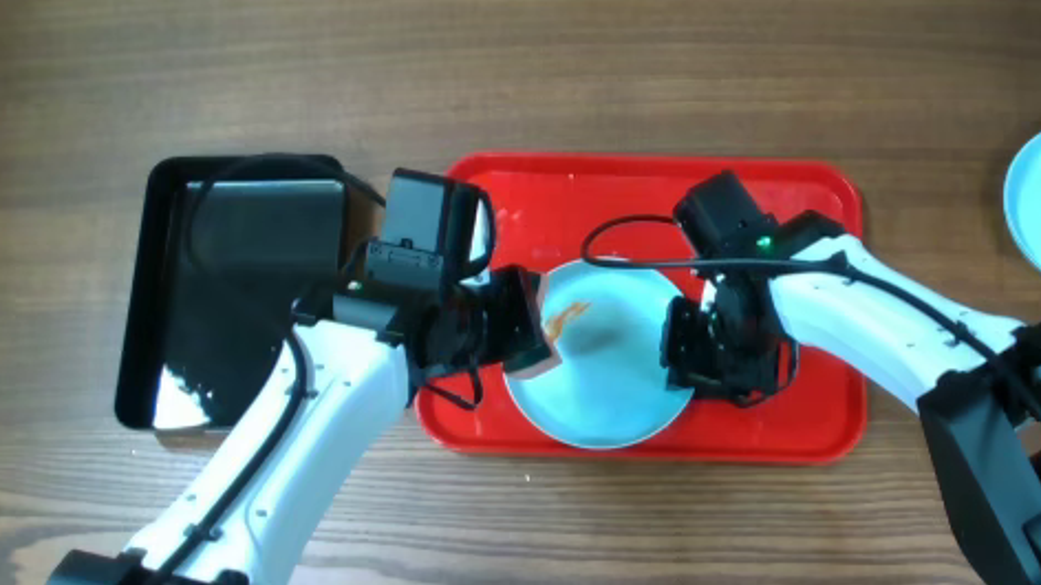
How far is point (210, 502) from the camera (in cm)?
45.7
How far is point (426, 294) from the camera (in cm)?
59.0
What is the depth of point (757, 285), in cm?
66.3
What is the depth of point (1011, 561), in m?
0.49
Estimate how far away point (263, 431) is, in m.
0.49
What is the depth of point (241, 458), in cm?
47.9
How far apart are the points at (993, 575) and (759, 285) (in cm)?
23.7
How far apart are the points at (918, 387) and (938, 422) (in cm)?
5.1
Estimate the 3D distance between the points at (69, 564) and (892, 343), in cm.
40.5
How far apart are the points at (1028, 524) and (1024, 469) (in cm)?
2.9
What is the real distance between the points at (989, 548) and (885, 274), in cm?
17.4
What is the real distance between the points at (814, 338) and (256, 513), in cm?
34.7
